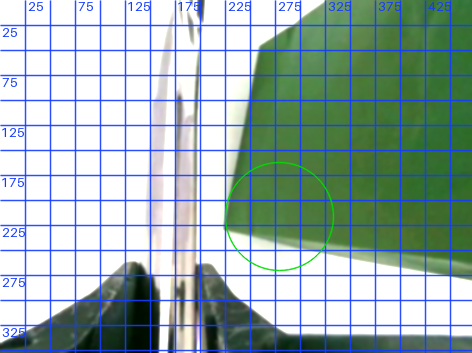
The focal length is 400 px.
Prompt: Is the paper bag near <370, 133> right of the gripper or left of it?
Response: right

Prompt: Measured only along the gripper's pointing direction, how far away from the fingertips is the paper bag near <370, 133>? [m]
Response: 0.130 m

